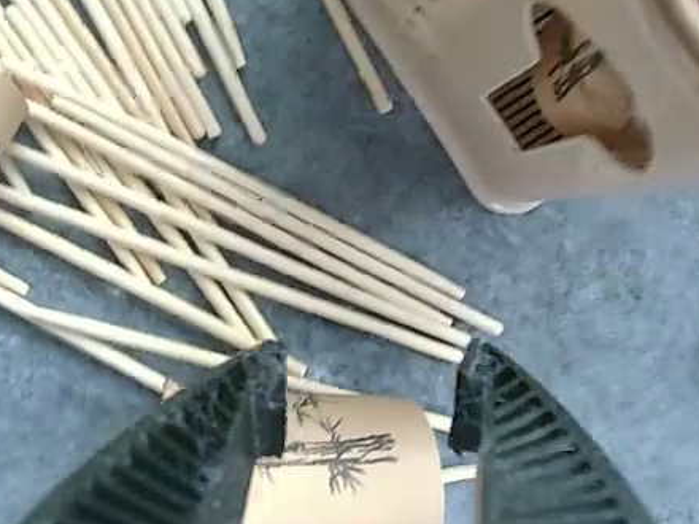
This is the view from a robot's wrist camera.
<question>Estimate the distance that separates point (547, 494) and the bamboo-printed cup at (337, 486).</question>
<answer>13.7 cm.</answer>
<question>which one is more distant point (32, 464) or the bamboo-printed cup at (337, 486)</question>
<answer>Point (32, 464).</answer>
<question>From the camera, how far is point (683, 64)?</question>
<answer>13.6 cm.</answer>
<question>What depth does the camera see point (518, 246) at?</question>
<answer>29.3 cm.</answer>
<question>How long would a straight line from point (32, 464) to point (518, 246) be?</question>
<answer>20.3 cm.</answer>
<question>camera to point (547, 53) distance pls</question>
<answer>18.8 cm.</answer>
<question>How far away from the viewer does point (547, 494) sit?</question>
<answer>9.1 cm.</answer>
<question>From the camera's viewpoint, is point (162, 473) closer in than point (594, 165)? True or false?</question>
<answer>True.</answer>
